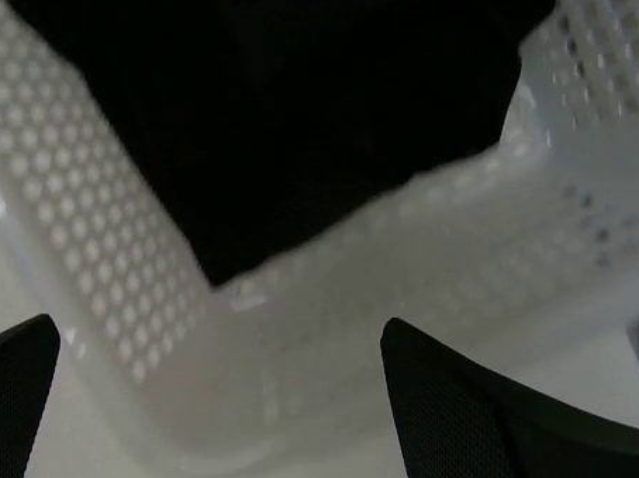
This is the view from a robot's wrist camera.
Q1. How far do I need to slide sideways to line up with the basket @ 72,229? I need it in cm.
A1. left: 6.3 centimetres

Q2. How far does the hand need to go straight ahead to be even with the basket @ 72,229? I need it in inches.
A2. around 2.8 inches

